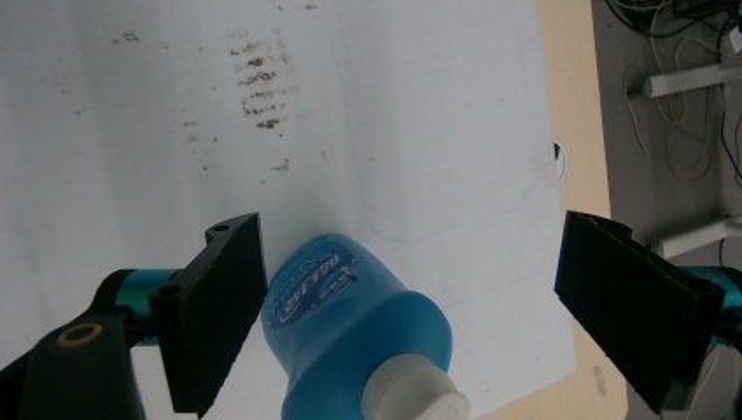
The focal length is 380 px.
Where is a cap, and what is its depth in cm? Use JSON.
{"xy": [410, 392], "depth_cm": 12.4}
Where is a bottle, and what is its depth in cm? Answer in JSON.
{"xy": [359, 333], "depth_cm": 14.9}
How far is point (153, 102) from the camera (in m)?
0.259
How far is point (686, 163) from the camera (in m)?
1.526
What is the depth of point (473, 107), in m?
0.342
